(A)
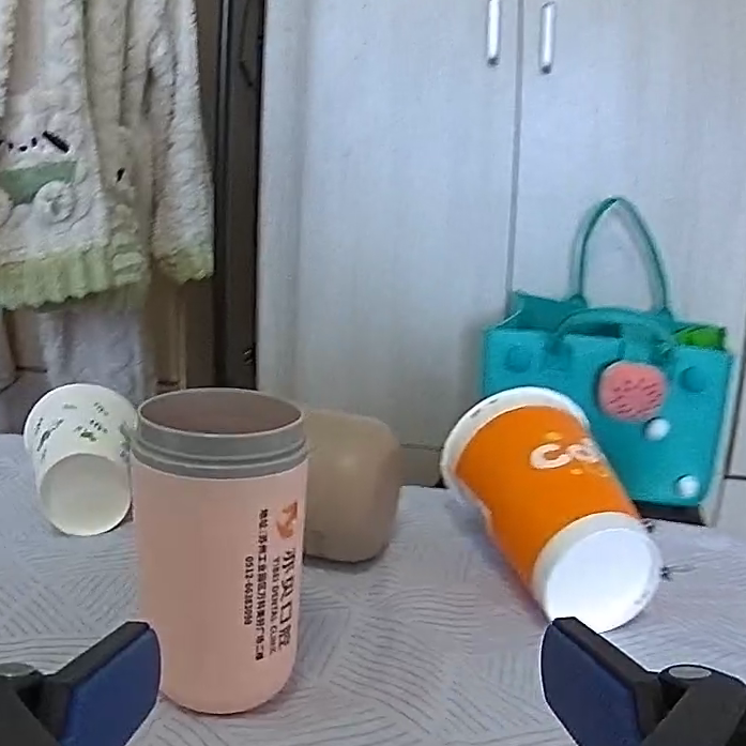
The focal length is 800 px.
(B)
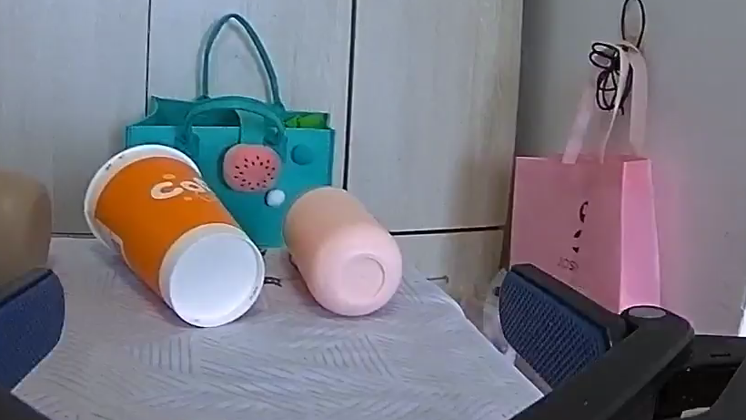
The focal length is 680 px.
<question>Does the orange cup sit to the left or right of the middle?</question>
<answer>left</answer>
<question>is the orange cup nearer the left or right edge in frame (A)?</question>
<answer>right</answer>
